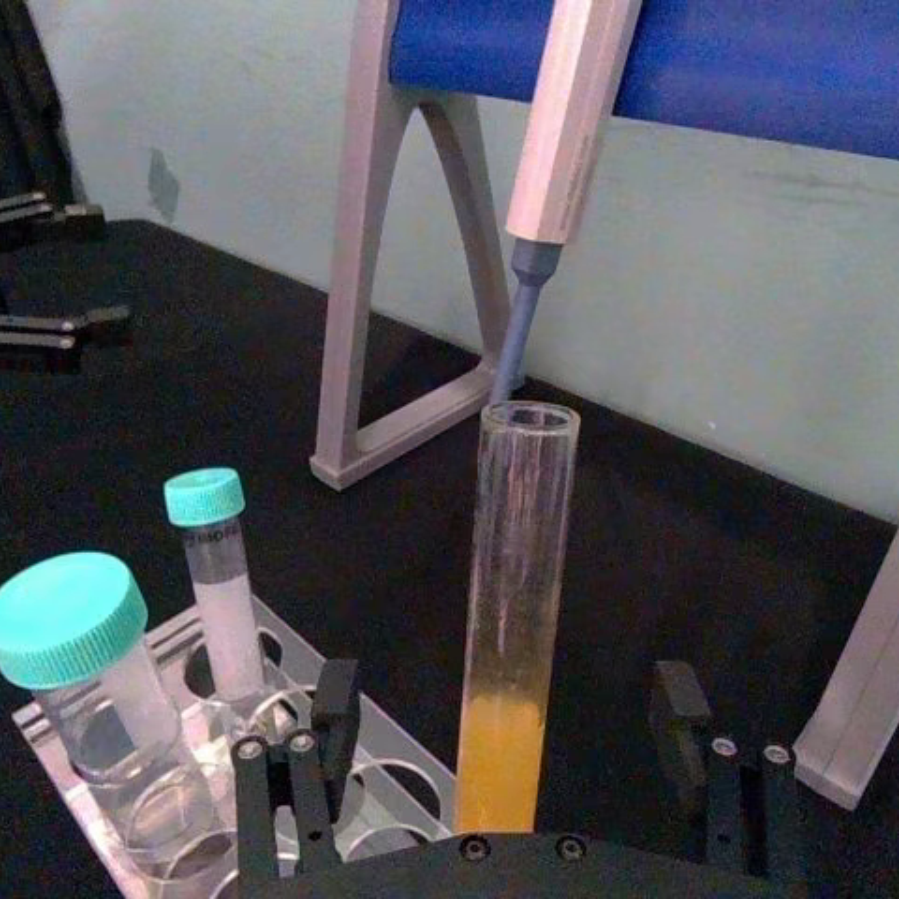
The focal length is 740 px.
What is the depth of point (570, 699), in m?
0.303
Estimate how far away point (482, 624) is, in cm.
14.5
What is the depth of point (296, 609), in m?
0.340
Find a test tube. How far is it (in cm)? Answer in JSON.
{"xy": [529, 439], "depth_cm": 12.6}
